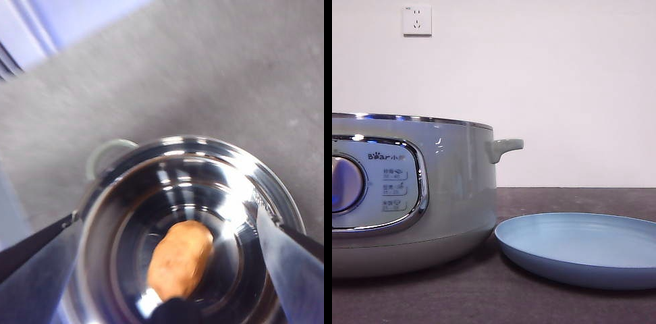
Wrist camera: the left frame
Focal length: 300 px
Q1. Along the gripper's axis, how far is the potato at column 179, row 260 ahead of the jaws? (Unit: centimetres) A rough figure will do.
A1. 14

